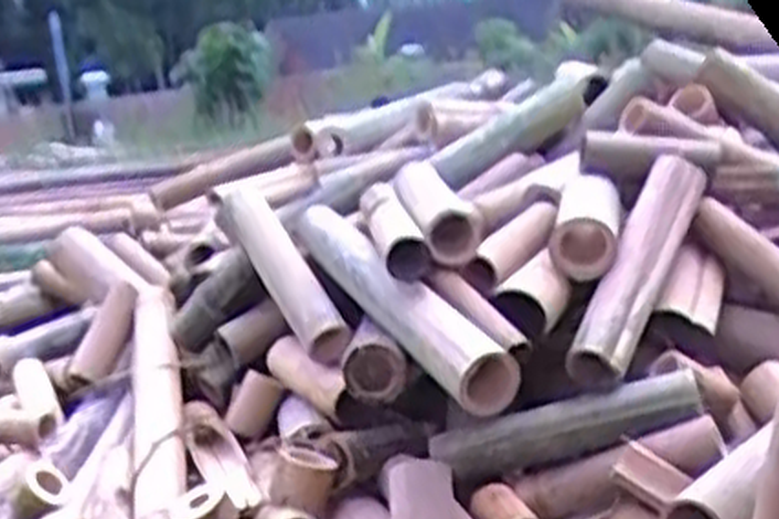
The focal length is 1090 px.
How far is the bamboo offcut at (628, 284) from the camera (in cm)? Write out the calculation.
Opposite edges: (685, 159), (586, 386)
Physical size ~ 29.1 cm
Apparent size = sqrt((685 - 586)**2 + (386 - 159)**2) = 248 px
Depth = focal length * physical size / apparent size = 1090 * 29.1 / 248 = 127.9 cm
